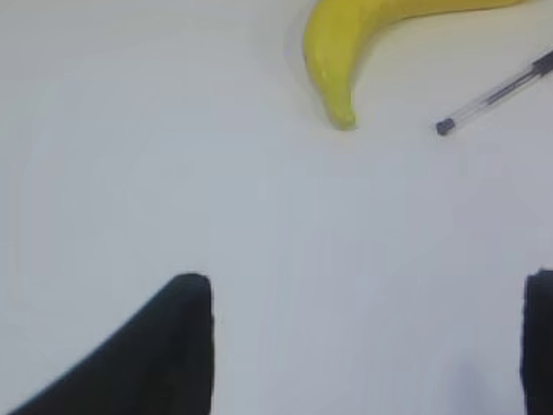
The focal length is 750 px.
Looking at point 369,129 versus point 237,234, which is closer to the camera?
point 237,234

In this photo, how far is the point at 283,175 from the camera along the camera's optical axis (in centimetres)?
41.2

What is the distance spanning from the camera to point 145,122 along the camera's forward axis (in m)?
0.430

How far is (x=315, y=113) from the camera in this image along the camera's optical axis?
435 mm

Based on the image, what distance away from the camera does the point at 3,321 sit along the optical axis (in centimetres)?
36.9

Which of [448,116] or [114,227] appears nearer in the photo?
[114,227]

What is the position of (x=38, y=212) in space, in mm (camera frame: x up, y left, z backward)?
(-1, 120, -399)

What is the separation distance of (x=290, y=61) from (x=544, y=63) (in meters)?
0.160

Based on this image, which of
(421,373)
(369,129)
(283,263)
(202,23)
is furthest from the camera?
(202,23)

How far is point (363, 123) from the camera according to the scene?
16.98 inches

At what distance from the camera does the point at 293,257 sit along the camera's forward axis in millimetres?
385

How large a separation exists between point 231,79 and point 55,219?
0.128 m

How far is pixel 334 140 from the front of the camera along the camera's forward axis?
0.425 metres

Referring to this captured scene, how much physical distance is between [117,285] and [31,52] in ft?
0.544

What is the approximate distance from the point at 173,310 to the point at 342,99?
0.328 meters

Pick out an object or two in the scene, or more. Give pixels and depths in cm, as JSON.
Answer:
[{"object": "banana", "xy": [403, 8], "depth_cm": 45.6}]

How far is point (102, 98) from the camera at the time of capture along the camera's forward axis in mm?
439

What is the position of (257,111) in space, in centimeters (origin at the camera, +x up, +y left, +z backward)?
(5.6, 1.1, -43.5)
